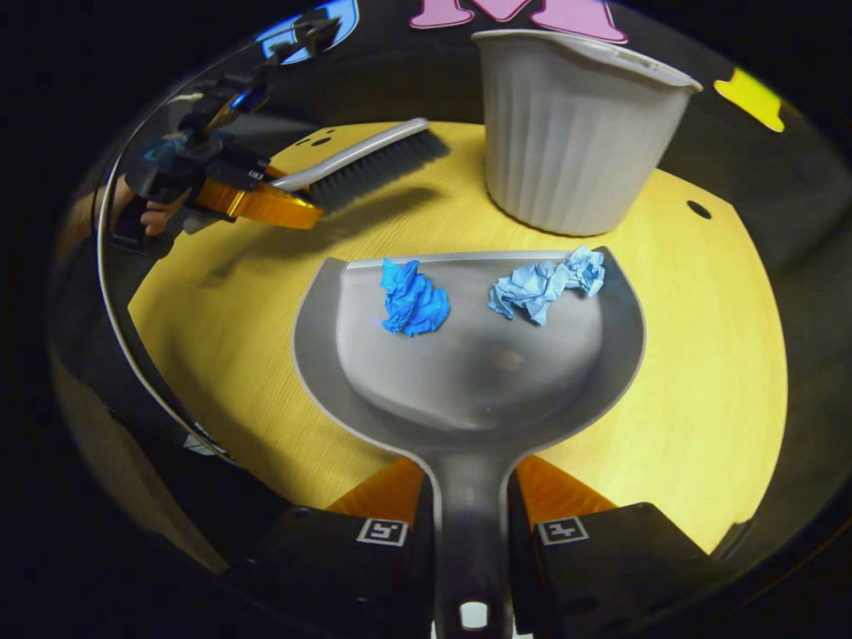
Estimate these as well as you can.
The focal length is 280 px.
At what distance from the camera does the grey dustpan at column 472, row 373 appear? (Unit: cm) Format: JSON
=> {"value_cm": 17.9}
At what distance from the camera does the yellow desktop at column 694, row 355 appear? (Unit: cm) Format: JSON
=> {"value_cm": 18.8}
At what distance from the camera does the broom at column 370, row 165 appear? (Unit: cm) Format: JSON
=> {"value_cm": 18.9}
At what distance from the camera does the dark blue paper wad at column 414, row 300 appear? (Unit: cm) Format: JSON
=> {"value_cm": 18.7}
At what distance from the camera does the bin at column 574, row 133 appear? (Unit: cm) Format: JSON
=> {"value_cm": 14.0}
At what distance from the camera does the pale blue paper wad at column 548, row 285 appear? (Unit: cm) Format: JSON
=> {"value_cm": 18.3}
